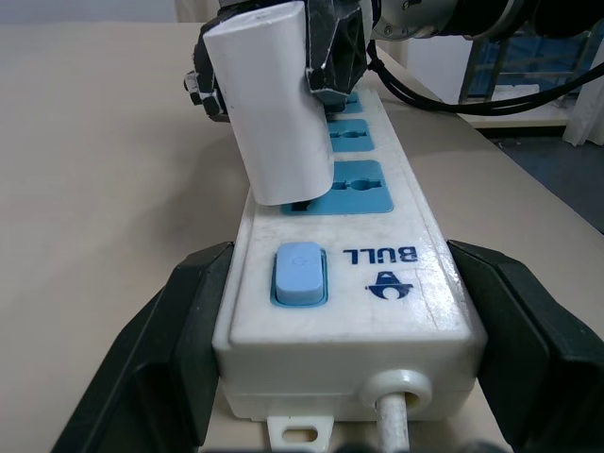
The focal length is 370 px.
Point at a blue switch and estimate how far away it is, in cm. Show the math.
Position in the image: (300, 282)
Endpoints: (275, 274), (325, 274)
Apparent span = 325 - 275 = 50 px
Physical span ~ 1.1 cm
Depth = focal length * physical span / apparent span = 370 * 1.1 / 50 = 8.1 cm
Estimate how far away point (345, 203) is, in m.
0.111
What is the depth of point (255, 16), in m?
0.083
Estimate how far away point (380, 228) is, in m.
0.101
